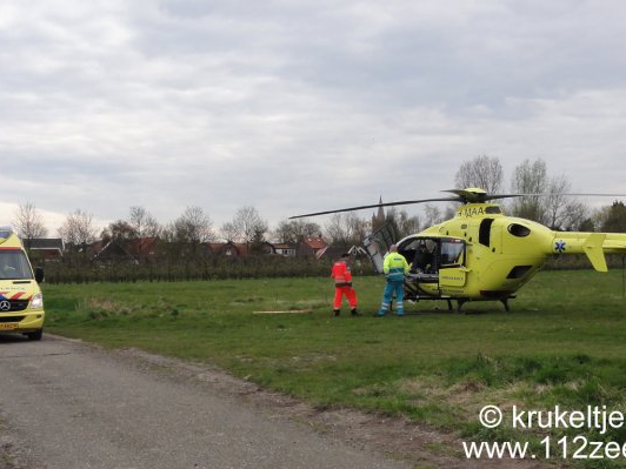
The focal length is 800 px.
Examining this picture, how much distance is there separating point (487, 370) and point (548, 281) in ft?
114

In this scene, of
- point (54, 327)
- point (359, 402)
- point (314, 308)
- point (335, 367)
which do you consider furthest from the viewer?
point (314, 308)

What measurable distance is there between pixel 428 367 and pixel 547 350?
273cm

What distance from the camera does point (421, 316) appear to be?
2185 centimetres

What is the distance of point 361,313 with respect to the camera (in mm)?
23061

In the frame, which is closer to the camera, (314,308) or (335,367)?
(335,367)

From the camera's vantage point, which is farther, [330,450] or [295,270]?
[295,270]

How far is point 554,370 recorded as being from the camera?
30.0 ft

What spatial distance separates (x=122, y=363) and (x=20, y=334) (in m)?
7.44

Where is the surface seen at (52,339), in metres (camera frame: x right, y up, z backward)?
(-5.99, -2.41, -18.02)

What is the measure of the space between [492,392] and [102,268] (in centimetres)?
4708

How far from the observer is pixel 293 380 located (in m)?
10.7

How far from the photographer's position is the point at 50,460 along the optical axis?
22.6 feet

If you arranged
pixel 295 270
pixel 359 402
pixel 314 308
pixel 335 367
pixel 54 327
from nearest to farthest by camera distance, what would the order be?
1. pixel 359 402
2. pixel 335 367
3. pixel 54 327
4. pixel 314 308
5. pixel 295 270

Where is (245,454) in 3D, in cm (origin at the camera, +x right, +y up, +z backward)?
(-60, -194, -698)

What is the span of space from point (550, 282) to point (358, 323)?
24.7 meters

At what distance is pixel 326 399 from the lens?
929cm

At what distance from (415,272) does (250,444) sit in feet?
55.9

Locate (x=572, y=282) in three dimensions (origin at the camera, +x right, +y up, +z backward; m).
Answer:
(13.17, -2.46, -41.23)

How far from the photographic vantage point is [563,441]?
6901 mm

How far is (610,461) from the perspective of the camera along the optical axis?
6280mm

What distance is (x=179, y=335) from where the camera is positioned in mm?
17662
